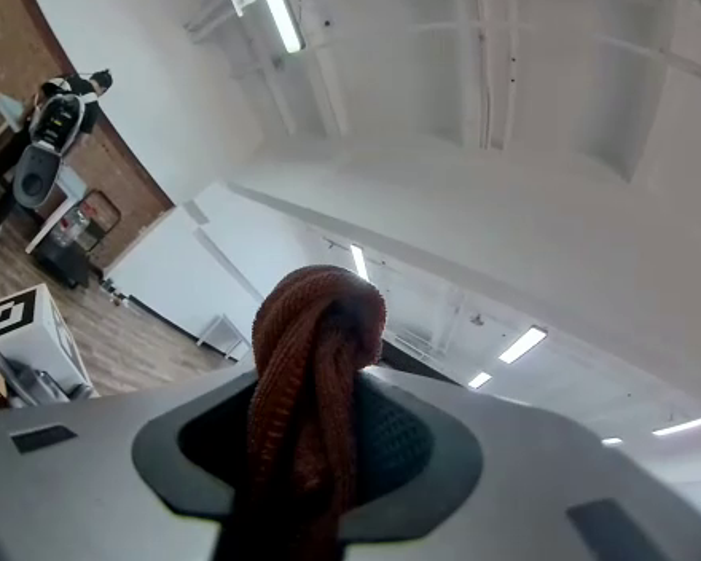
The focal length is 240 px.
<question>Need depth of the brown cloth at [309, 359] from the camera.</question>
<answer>9.3 cm</answer>
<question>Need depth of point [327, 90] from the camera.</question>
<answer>220.8 cm</answer>
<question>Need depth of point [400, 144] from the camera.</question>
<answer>228.8 cm</answer>
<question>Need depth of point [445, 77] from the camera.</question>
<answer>168.0 cm</answer>
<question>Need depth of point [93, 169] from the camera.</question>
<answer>173.4 cm</answer>
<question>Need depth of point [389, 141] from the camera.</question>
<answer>236.3 cm</answer>
